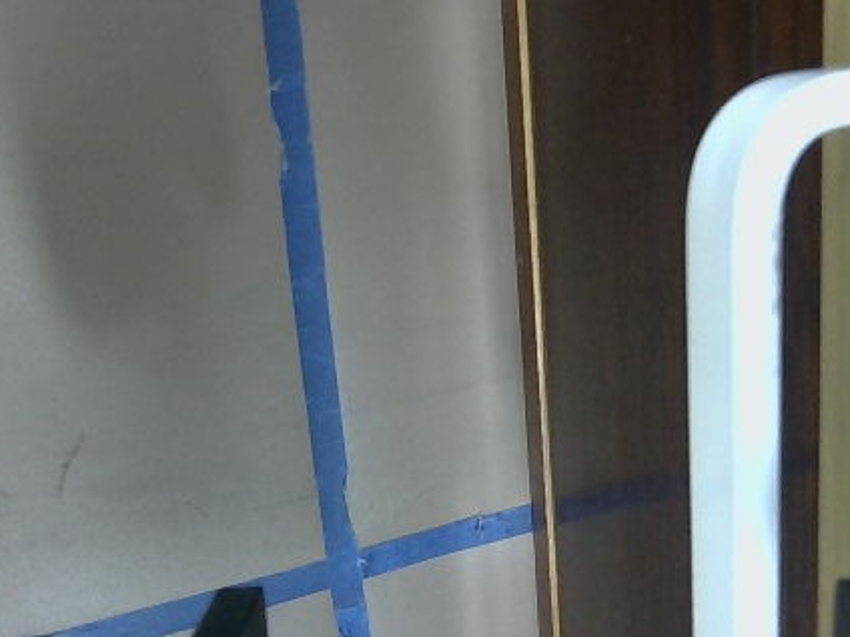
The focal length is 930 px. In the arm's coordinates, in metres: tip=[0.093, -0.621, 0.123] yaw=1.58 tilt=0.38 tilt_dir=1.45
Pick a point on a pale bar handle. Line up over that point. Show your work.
Pale bar handle: at (738, 389)
Going straight down, the gripper lands at: (361, 402)
Error right in the picture ≈ 0.015 m
Error up in the picture ≈ 0.045 m
Picture right, in the arm's axes = (cos(yaw), sin(yaw)) = (cos(1.58), sin(1.58)) = (-0.009, 1.000)
Picture up, in the arm's axes = (-sin(yaw), cos(yaw)) = (-1.000, -0.009)
Move = error right × picture right + error up × picture up = 0.015 × (-0.009, 1.000) + 0.045 × (-1.000, -0.009) = (-0.045, 0.015) m
Goal = tip + move = (0.093, -0.621) + (-0.045, 0.015) = (0.048, -0.606) m
Length of the move = √((-0.045)² + 0.015²) = 0.047 m
Lined up to begin with (within 0.02 m)? 0.047 ≥ 0.02, so no
